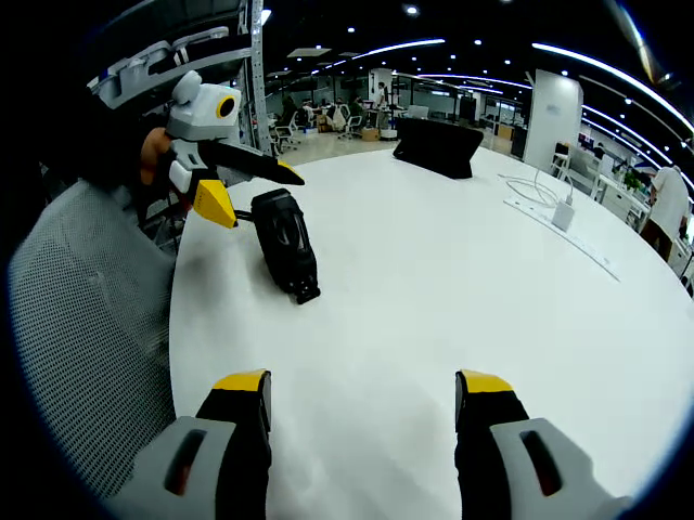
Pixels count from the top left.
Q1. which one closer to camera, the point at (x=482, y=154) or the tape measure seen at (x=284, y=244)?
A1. The tape measure seen at (x=284, y=244)

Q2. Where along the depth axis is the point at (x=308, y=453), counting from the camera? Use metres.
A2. Roughly 0.110 metres

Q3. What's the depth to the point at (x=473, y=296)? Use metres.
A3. Roughly 0.206 metres

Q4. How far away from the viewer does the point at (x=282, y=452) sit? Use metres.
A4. Roughly 0.109 metres

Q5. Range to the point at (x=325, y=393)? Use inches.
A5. Roughly 5.7 inches

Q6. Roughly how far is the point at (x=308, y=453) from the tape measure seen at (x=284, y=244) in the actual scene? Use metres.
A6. Roughly 0.165 metres

